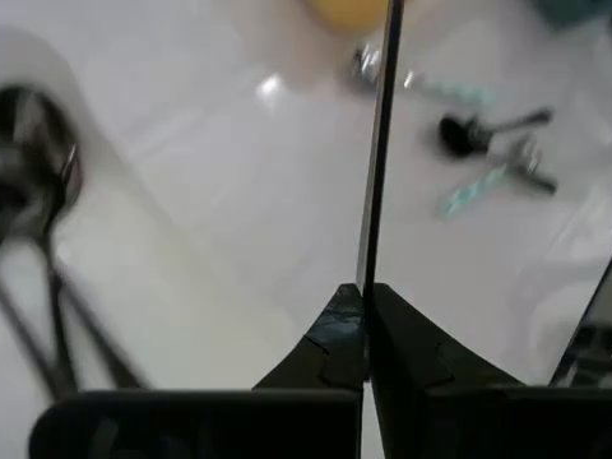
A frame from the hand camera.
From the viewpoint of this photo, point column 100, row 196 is 9.6 inches away.
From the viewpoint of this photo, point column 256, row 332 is 10.9 inches away.
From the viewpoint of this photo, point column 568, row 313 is 17.2 inches away.
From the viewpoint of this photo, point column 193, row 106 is 11.0 inches away.
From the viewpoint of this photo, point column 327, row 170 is 12.6 inches away.
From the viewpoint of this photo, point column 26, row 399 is 8.3 inches away.
